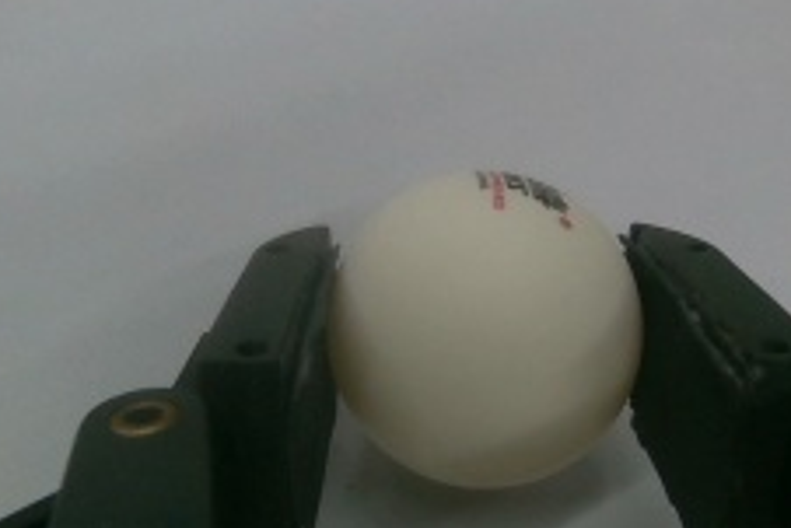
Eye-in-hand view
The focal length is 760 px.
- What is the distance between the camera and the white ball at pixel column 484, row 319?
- roughly 7 cm
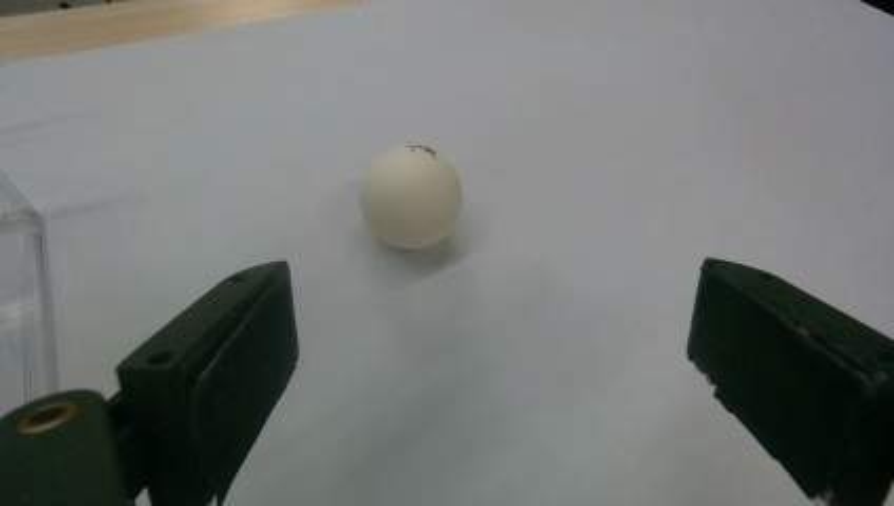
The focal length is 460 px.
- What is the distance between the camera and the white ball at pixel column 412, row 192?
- roughly 16 cm
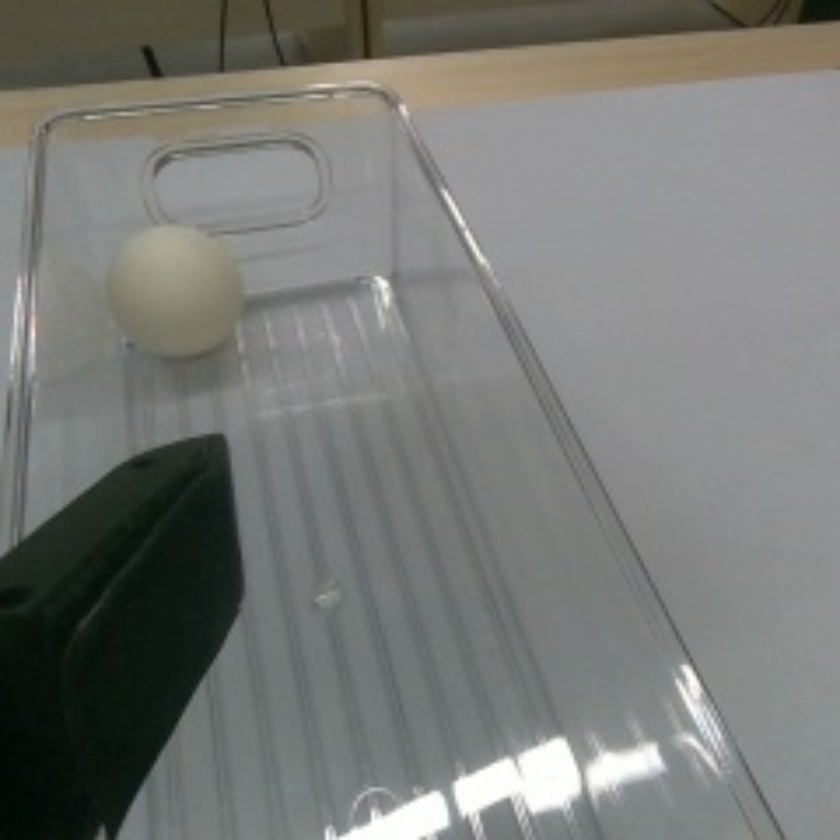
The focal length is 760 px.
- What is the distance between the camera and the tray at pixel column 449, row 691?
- roughly 18 cm
